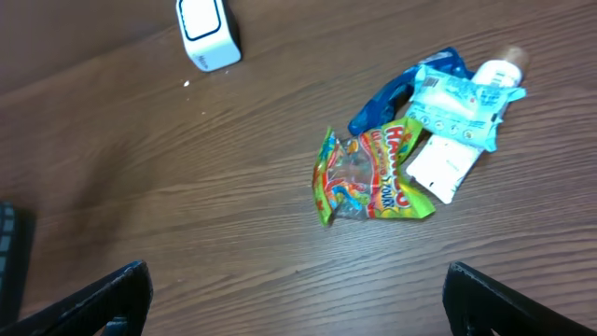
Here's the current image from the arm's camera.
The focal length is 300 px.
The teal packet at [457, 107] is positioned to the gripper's right.
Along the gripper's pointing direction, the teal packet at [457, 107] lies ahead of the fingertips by 283 mm.
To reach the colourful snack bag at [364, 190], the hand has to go right.
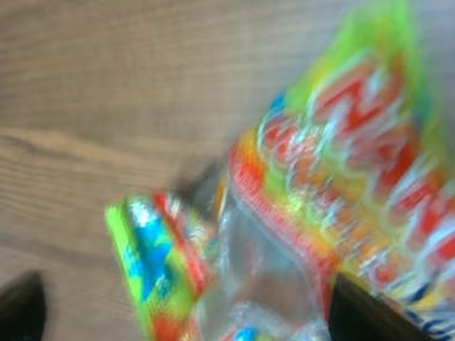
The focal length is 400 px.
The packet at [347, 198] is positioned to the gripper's right.
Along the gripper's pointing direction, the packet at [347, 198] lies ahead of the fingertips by 37 mm.
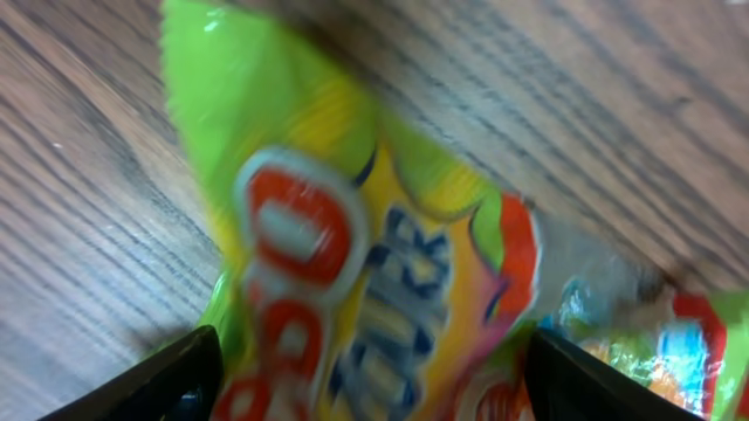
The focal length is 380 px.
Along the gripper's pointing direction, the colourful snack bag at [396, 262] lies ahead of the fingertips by 13 mm.
